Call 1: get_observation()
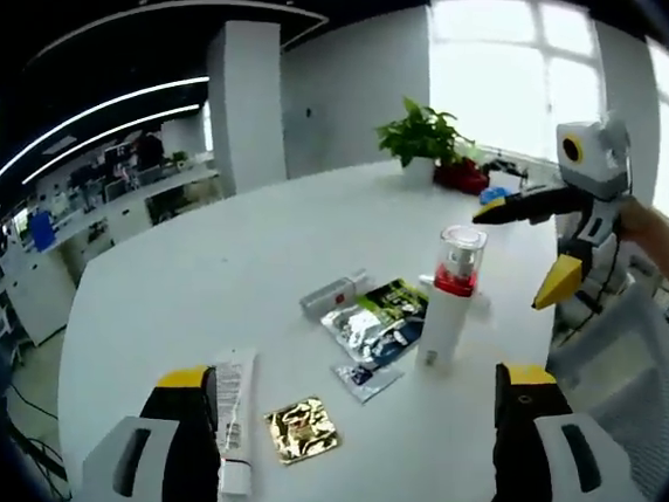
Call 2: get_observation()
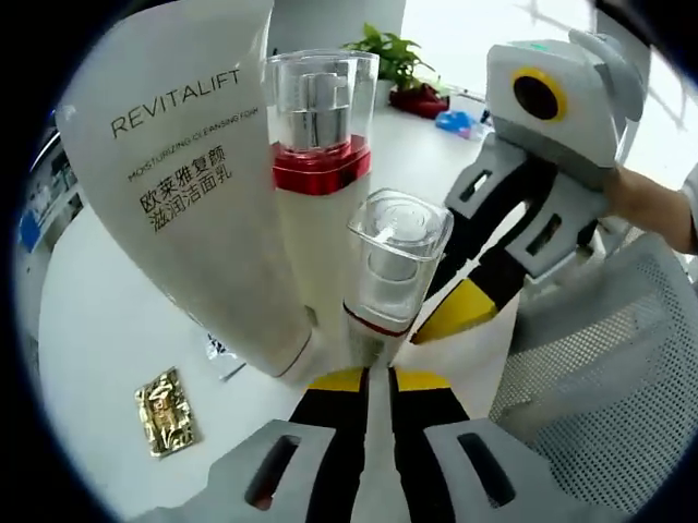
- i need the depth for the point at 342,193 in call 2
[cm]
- Measured from the camera, the point at 342,193 in call 2 is 8 centimetres away.
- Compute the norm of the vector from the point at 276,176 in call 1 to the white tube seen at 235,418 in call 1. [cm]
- The distance separating the point at 276,176 in call 1 and the white tube seen at 235,418 in call 1 is roughly 292 centimetres.
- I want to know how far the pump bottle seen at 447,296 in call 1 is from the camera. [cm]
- The camera sees the pump bottle seen at 447,296 in call 1 at a depth of 19 centimetres.
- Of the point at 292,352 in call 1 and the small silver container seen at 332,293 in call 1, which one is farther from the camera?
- Seen from the camera, of the small silver container seen at 332,293 in call 1 and the point at 292,352 in call 1 the further one is the small silver container seen at 332,293 in call 1.
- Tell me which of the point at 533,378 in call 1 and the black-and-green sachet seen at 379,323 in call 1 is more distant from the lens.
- Of the point at 533,378 in call 1 and the black-and-green sachet seen at 379,323 in call 1, the one with the larger depth is the black-and-green sachet seen at 379,323 in call 1.
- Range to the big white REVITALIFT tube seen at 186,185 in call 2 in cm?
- The big white REVITALIFT tube seen at 186,185 in call 2 lies at roughly 3 centimetres from the camera.
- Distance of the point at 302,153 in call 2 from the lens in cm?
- Judging by eye, the point at 302,153 in call 2 is 7 centimetres from the camera.
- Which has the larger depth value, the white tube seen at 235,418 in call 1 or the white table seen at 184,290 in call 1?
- Between the white table seen at 184,290 in call 1 and the white tube seen at 235,418 in call 1, the one that lies farther from the camera is the white table.
